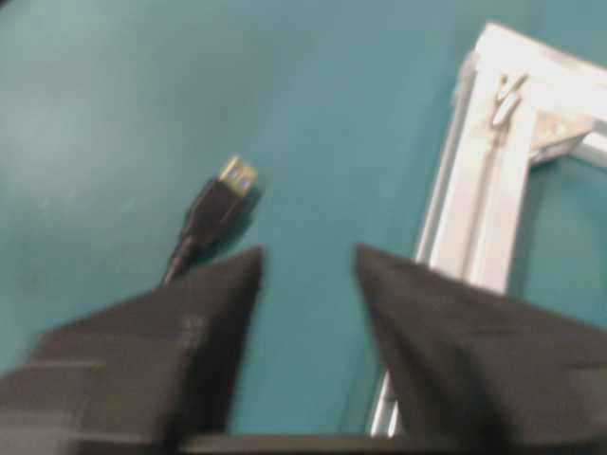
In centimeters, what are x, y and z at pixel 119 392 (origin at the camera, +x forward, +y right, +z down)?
(6.9, -2.0, 1.8)

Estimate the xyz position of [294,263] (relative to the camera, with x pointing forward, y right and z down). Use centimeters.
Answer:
(23.8, -0.2, 1.1)

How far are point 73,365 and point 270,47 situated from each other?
0.786ft

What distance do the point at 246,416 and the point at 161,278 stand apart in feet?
0.191

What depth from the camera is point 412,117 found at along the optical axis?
0.287m

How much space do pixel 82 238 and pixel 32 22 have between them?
110 millimetres

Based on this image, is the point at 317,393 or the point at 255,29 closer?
the point at 317,393

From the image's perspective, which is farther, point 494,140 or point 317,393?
point 494,140

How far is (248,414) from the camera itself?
0.680ft

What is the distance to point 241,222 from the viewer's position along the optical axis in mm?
242

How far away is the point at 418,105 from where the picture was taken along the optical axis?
29.1cm

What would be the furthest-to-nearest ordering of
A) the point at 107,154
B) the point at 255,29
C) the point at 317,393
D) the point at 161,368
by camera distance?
the point at 255,29, the point at 107,154, the point at 317,393, the point at 161,368

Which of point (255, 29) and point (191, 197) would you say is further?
point (255, 29)

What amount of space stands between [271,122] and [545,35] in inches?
6.55

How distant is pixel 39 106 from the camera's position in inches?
9.80

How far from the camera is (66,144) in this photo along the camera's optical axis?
0.797ft

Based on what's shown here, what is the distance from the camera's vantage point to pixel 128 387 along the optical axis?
7.0 centimetres

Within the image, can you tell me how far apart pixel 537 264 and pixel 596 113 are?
7.6 centimetres

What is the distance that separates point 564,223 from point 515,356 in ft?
0.711

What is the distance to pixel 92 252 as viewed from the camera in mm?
224

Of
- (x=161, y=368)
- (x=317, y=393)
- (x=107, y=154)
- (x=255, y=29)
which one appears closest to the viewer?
(x=161, y=368)

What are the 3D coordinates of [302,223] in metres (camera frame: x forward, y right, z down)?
(0.248, 0.001, -0.005)

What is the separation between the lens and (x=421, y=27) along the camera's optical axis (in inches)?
12.45
